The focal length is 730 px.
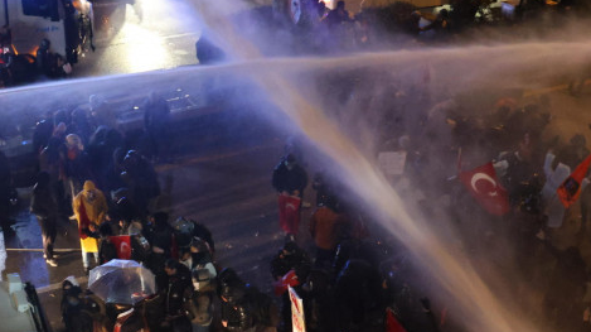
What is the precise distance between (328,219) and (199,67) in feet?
20.1

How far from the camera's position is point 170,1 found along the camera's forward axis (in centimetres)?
2043

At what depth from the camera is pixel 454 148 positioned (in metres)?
11.2

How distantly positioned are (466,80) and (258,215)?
5609 mm

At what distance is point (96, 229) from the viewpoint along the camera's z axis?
839 cm

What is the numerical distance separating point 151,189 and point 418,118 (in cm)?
500

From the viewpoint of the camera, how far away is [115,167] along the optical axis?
9.21 m

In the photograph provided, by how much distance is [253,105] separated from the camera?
1317cm

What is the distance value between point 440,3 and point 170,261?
13027 mm

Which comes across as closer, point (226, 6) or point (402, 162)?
point (402, 162)

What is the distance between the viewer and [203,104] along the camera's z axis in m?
12.8

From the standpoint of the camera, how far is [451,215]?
9.69 m

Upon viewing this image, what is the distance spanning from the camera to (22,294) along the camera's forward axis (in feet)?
15.4

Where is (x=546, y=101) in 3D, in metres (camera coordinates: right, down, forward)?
(4.58, -1.19, 13.73)

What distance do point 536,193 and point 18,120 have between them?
7815 mm

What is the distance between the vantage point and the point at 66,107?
1094 centimetres

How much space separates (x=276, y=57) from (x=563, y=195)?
6802mm

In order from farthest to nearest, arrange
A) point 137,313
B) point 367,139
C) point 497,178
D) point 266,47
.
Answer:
1. point 266,47
2. point 367,139
3. point 497,178
4. point 137,313

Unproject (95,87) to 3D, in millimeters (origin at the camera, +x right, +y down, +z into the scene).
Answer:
(-3689, -1436, 13152)

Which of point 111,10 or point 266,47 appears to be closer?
point 266,47

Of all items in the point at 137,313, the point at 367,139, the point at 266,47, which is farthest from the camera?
the point at 266,47

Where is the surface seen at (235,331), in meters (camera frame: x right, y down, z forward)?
(-0.63, 1.71, 7.61)

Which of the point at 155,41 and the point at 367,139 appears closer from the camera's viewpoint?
the point at 367,139
